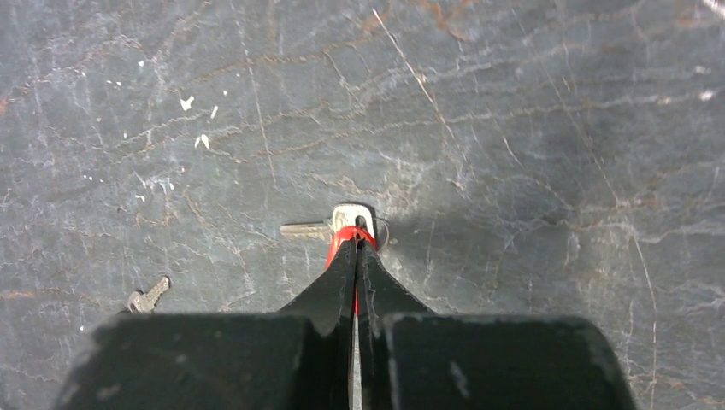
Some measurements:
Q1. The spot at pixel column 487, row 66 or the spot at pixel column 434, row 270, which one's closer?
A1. The spot at pixel column 487, row 66.

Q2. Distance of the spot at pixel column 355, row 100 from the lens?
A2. That's 16.1 cm.

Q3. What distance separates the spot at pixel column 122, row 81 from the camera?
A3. Somewhere near 23.3 cm.

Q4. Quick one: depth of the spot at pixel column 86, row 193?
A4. It's 27.1 cm away.

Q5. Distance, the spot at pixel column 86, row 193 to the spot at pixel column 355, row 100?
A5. Roughly 23.1 cm.

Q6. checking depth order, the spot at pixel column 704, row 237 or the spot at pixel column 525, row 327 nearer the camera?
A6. The closer one is the spot at pixel column 525, row 327.

